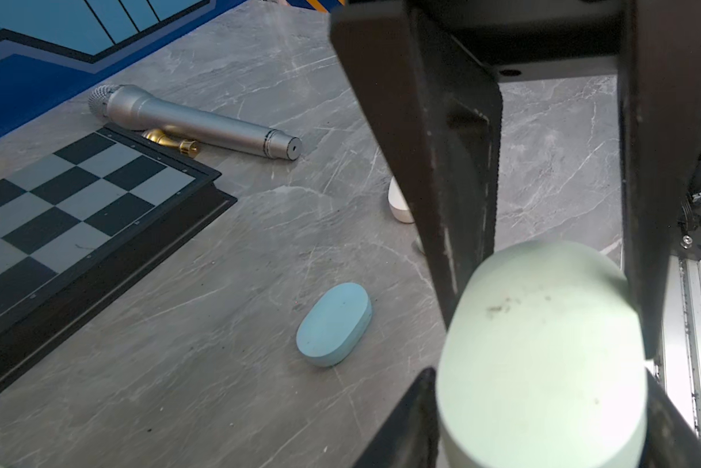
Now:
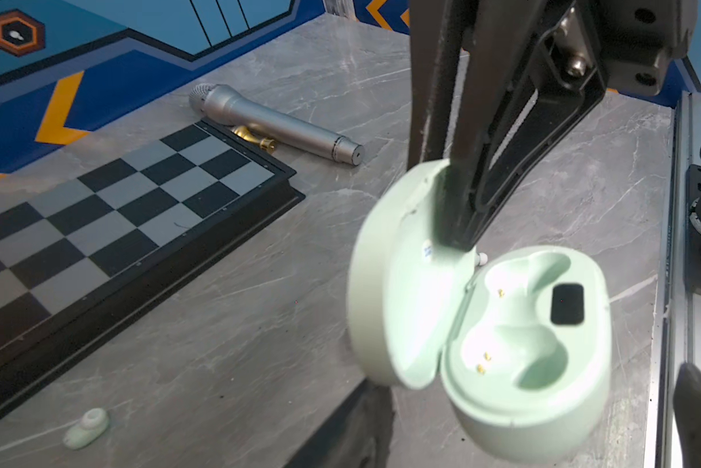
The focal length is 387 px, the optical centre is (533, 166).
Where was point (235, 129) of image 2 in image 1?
[147, 133]
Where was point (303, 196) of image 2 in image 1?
[234, 200]
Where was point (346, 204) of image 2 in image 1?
[285, 203]
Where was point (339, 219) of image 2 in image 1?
[277, 219]
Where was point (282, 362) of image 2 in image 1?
[219, 382]
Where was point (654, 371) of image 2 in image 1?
hidden
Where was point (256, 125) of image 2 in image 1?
[173, 127]
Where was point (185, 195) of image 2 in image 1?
[88, 212]
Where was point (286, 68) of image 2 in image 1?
[207, 63]
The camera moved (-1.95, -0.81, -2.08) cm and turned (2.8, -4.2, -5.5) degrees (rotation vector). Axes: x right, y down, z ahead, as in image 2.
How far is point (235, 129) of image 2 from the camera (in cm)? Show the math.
In image 1: (147, 133)
Lens distortion: small
Without the rotation = (147, 133) rotated by (-2.8, 4.2, 5.5) degrees = (205, 121)
Parallax in x = 205 - 235 = -30 px
Pixels from centre = 205 - 533 = -328 px
Depth = (focal length * move right - pixels from centre * move ahead) / parallax = (387 * (-1.95) - (-328) * (-2.08)) / (-30) = (-754.65 - 682.24) / (-30) = -1436.89 / (-30) = 47.9 cm
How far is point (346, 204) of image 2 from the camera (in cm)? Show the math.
In image 1: (285, 203)
Lens distortion: small
Without the rotation = (285, 203) rotated by (-2.8, 4.2, 5.5) degrees = (319, 198)
Parallax in x = 319 - 346 = -27 px
Pixels from centre = 319 - 533 = -214 px
Depth = (focal length * move right - pixels from centre * move ahead) / parallax = (387 * (-1.95) - (-214) * (-2.08)) / (-27) = (-754.65 - 445.12) / (-27) = -1199.77 / (-27) = 44.4 cm
